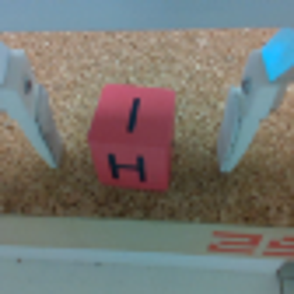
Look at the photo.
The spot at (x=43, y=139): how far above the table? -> around 2.6 cm
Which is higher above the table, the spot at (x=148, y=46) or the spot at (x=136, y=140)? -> the spot at (x=136, y=140)
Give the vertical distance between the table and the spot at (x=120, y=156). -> around 2.6 cm
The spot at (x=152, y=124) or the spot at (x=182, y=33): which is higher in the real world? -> the spot at (x=152, y=124)
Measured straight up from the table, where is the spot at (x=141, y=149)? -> around 3.2 cm
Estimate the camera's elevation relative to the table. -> around 15.8 cm
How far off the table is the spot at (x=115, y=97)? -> around 3.6 cm
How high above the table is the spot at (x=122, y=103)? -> around 3.6 cm
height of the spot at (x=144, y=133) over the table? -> around 3.5 cm
